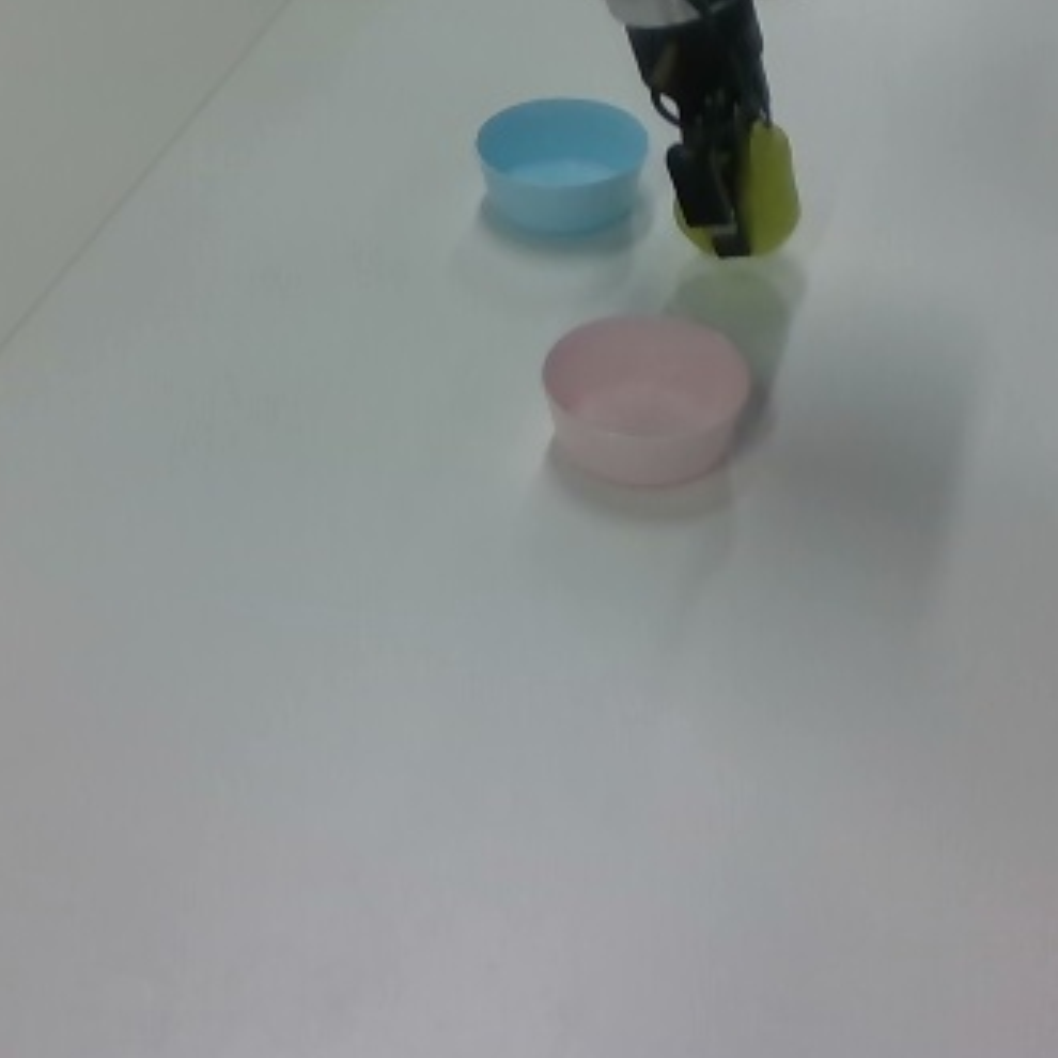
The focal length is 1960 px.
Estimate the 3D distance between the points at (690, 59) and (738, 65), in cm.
3.0
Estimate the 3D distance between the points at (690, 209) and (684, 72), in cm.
8.4
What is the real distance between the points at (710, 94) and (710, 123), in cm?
1.9
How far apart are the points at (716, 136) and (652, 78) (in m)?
0.051
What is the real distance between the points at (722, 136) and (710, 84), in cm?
3.8
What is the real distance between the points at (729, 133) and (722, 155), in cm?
1.5
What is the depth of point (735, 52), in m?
1.133
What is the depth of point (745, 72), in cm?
114.2
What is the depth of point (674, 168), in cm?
114.8
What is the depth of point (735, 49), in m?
1.132
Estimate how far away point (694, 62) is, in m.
1.133
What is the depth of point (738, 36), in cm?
113.0
